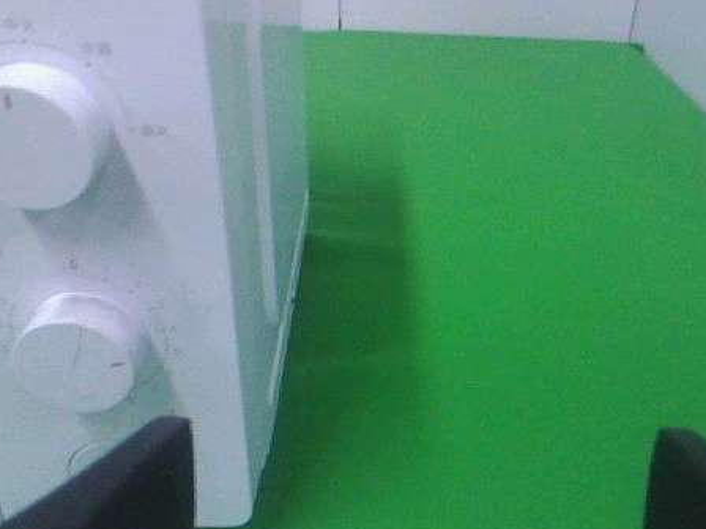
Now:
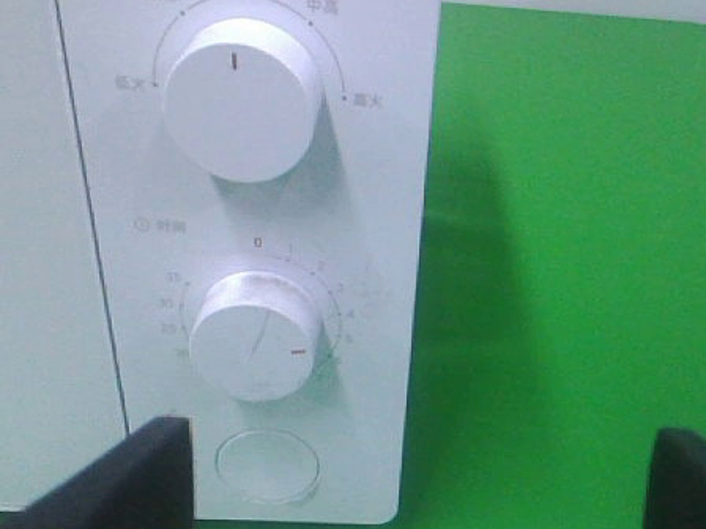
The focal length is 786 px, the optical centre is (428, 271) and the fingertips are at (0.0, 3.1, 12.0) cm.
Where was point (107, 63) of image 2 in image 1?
out of view
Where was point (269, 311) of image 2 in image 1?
[82, 328]
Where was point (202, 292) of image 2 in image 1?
[28, 313]
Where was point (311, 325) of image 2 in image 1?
[128, 339]
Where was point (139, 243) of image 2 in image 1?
out of view
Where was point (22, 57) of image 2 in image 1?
out of view
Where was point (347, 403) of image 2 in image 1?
[186, 412]
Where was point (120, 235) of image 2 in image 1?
out of view
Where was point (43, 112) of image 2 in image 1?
out of view
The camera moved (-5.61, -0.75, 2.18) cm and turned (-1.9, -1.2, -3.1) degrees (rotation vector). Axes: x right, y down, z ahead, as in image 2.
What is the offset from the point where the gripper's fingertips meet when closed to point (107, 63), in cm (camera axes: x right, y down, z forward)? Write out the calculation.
Match in image 1: out of view, so can't triangulate
Depth by eye ≈ 20.4 cm
Right of the camera ≈ -8.2 cm
Down from the camera ≈ -5.3 cm
From the fingertips = (right, down, depth) − fingertips = (-8.2, -5.3, 20.4) − (0.0, 3.1, 12.0) = (-8.2, -8.4, 8.4) cm
Would closing now pinch that exact spot? no
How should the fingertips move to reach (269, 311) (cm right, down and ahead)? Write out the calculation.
Match in image 1: (82, 328)
Lens distortion: small
Without the rotation = (82, 328) rotated by (1.9, 1.2, 3.1) degrees = (100, 283)
Shift in x = 100 − 269 = -169 px
Pixels from centre = 100 − 428 = -328 px
Depth = (focal length × move right − pixels from centre × move ahead) ÷ shift = (786 × (-5.61) − (-328) × 2.18) ÷ (-169) = (-4409.46 − (-715.04)) ÷ (-169) = -3694.42 ÷ (-169) = 21.9 cm
Right of the camera = (x − centre x) × depth ÷ focal length = (269 − 428) × 21.9 ÷ 786 = -4.4 cm
Down from the camera = (y − centre y) × depth ÷ focal length = (311 − 271) × 21.9 ÷ 786 = 1.1 cm
From the fingertips = (right, down, depth) − fingertips = (-4.4, 1.1, 21.9) − (0.0, 3.1, 12.0) = (-4.4, -2.0, 9.9) cm
Would closing now pinch that exact spot? no
